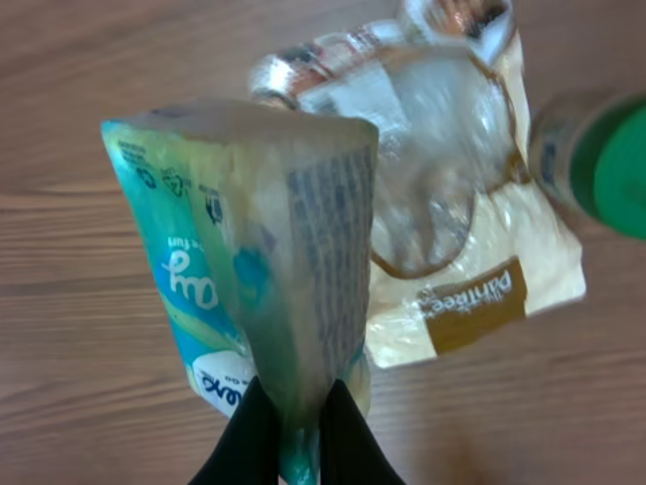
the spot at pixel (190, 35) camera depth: 26.4cm
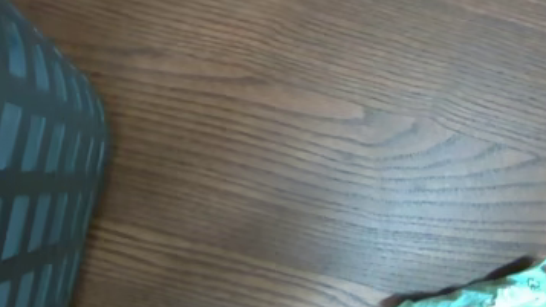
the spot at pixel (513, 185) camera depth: 34.3cm
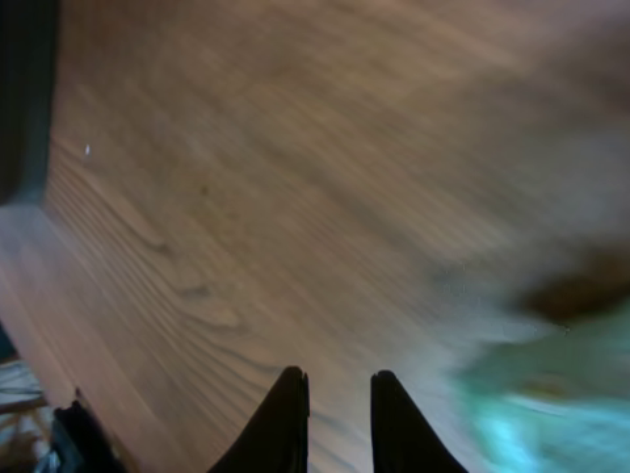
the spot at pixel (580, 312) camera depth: 11.6cm
